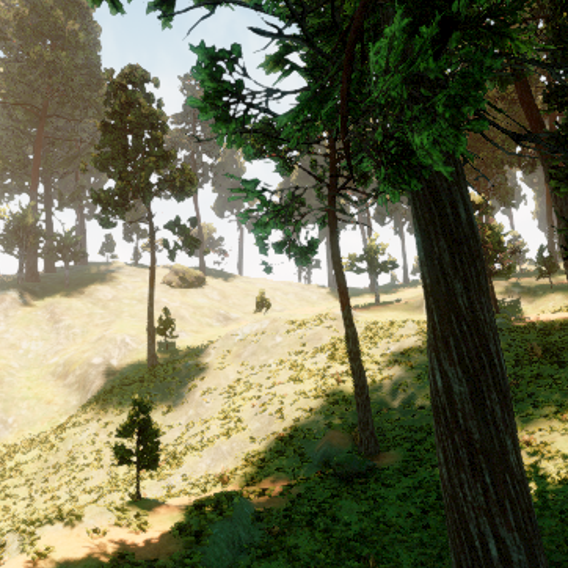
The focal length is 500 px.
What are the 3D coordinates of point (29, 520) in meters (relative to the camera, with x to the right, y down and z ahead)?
(-8.30, 7.65, 16.41)

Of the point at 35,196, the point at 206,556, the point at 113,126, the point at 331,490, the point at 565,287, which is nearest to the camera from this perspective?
the point at 206,556

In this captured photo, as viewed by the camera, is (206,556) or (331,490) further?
(331,490)

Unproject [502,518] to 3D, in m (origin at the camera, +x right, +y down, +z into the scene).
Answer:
(4.42, 4.74, 10.45)

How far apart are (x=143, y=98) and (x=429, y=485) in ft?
113

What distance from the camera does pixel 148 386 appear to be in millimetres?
35066

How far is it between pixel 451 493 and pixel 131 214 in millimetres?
74685

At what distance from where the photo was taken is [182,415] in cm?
3224

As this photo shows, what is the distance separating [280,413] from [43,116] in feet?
198

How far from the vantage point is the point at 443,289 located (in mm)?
11203

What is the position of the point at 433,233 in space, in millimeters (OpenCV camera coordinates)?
(3346, -1154, 11296)

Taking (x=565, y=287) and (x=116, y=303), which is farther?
(x=116, y=303)

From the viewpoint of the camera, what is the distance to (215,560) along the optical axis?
14.5 metres

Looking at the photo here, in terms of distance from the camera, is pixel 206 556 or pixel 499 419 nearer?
pixel 499 419

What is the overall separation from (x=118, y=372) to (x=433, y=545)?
30635 millimetres

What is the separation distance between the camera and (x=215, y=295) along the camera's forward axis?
64906mm

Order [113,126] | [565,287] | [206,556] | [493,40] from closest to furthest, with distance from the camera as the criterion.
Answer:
1. [493,40]
2. [206,556]
3. [113,126]
4. [565,287]

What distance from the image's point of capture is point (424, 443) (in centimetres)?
2051

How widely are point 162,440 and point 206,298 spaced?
3292 centimetres

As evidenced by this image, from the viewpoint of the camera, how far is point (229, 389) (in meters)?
33.3

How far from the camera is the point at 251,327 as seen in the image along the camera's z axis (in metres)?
40.5

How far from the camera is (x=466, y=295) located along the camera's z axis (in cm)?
1103

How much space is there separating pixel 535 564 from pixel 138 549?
34.5 ft
